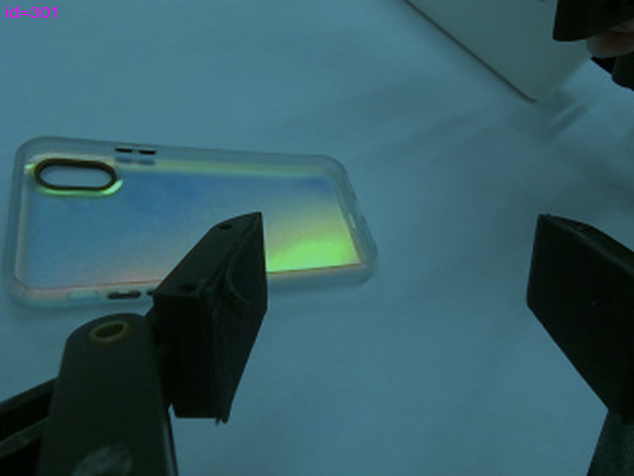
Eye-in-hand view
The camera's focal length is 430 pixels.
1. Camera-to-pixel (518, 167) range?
31.6 cm
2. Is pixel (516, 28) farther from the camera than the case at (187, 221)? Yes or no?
yes
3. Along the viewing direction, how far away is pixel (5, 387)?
14.5 cm
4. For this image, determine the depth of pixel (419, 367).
19.3 cm
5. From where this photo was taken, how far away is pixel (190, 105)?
24.4 cm
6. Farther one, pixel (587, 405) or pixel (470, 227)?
pixel (470, 227)
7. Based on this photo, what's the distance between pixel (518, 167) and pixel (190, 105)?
23.4 cm
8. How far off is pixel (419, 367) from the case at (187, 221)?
12.5 cm
